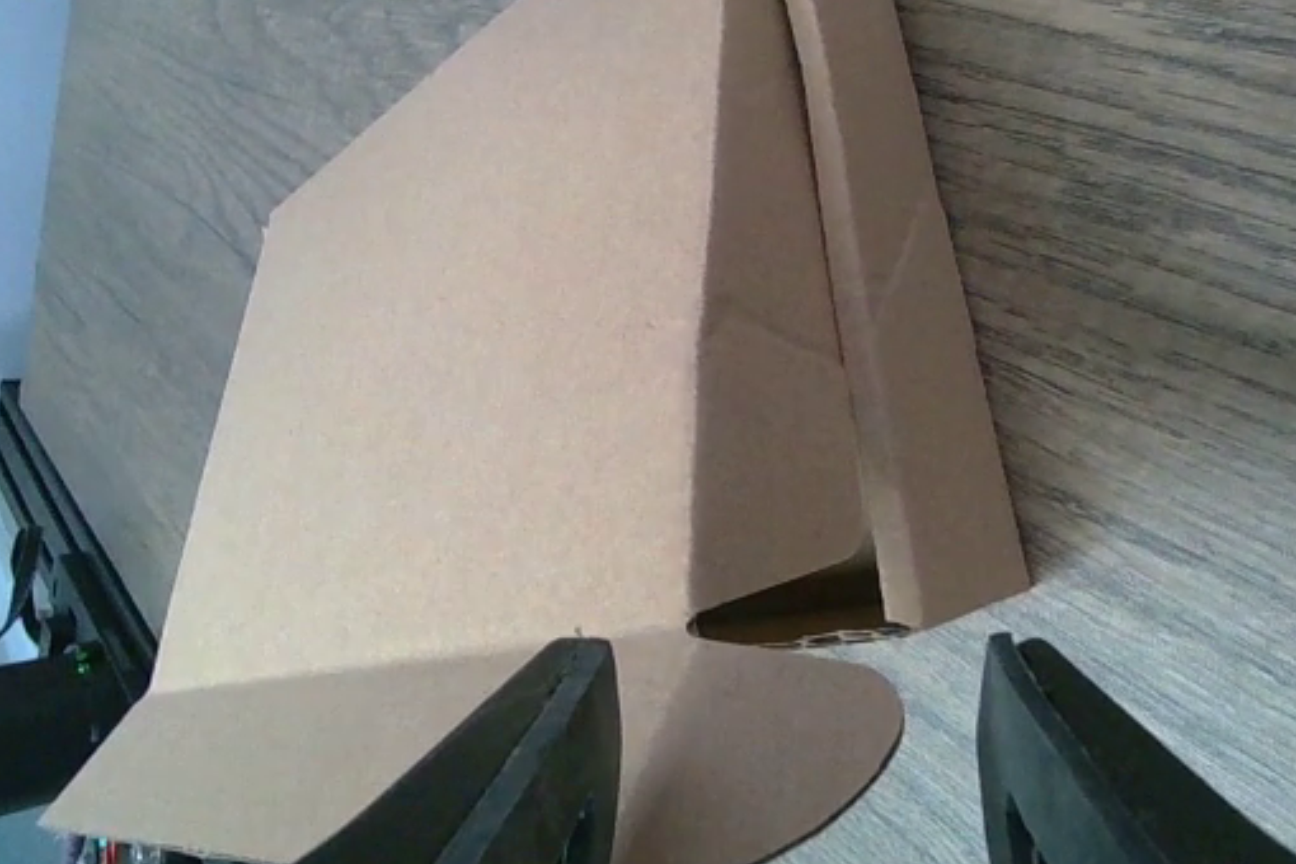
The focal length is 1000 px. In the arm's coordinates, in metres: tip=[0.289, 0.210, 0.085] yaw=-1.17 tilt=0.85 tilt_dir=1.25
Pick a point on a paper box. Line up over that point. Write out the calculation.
Paper box: at (603, 357)
Where the gripper would land: (877, 671)
Offset right in the image ≈ -0.046 m
Offset up in the image ≈ 0.036 m
Image right, in the arm's axes = (cos(yaw), sin(yaw)) = (cos(-1.17), sin(-1.17)) = (0.390, -0.921)
Image up, in the arm's axes = (-sin(yaw), cos(yaw)) = (0.921, 0.390)
Move = offset right × image right + offset up × image up = -0.046 × (0.390, -0.921) + 0.036 × (0.921, 0.390) = (0.015, 0.056) m
Goal = tip + move = (0.289, 0.210) + (0.015, 0.056) = (0.304, 0.266) m
Length of the move = √(0.015² + 0.056²) = 0.058 m
Lined up already (within 0.02 m)? 0.058 ≥ 0.02, so no
